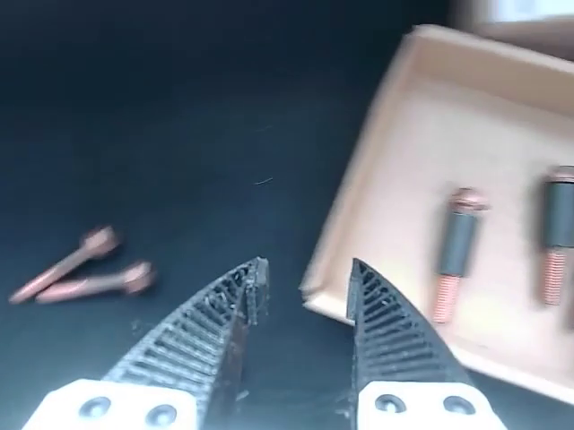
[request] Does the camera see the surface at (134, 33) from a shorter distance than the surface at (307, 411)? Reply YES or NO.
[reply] NO
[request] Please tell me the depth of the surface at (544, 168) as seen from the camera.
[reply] about 23.5 centimetres
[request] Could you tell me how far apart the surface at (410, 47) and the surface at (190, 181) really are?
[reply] about 16.0 centimetres
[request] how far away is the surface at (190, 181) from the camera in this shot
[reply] about 27.9 centimetres
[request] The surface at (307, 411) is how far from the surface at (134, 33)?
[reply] about 28.4 centimetres
